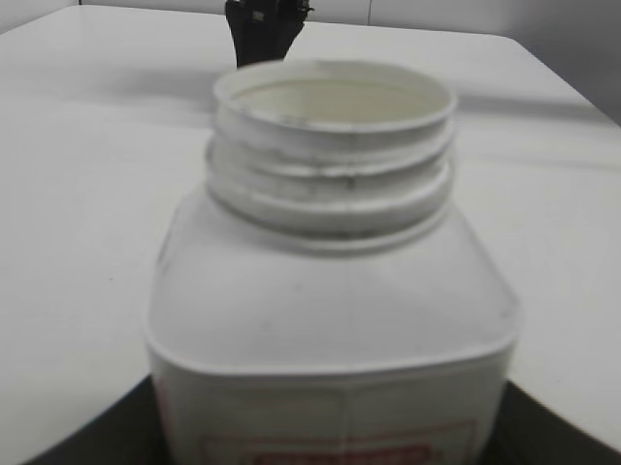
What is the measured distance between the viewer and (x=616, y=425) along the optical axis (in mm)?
163

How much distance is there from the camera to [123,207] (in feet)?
0.83

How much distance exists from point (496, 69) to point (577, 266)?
31.3cm

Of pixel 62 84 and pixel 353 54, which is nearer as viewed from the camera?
pixel 62 84

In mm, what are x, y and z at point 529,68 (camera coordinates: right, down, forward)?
(224, -153, 494)

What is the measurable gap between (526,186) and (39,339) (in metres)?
0.27

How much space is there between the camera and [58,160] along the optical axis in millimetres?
291

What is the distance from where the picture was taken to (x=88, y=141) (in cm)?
31.4

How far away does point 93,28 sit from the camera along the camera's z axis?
537 millimetres

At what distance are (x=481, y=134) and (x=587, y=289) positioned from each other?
166 mm

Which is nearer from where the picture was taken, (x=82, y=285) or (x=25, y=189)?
(x=82, y=285)

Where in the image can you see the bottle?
(331,320)

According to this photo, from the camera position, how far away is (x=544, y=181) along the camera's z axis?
0.30m

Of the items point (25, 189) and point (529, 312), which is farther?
point (25, 189)

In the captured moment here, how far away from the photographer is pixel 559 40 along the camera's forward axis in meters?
0.60

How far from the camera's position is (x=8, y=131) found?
0.32 metres

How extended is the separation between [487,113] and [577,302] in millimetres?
217

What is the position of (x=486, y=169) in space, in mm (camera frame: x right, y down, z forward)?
(115, -31, 313)
